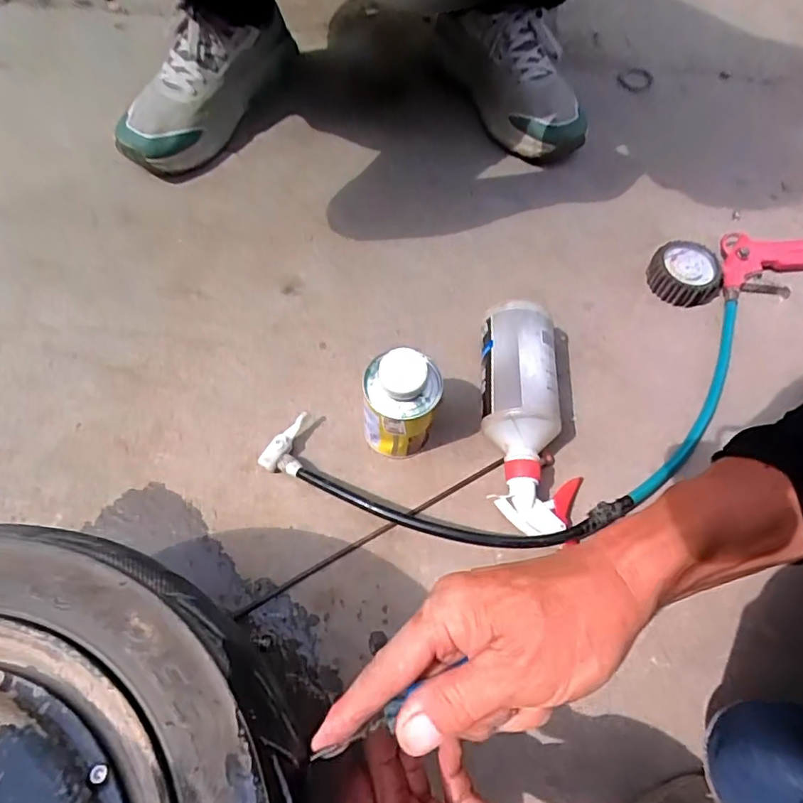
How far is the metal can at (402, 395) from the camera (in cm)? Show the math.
Opposite edges: (402, 346), (402, 457)
Actual size ~ 9.7 cm
Apparent size = 457 - 346 = 111 px
Focal length ~ 570 px
Depth = focal length * actual size / apparent size = 570 * 9.7 / 111 = 49.8 cm
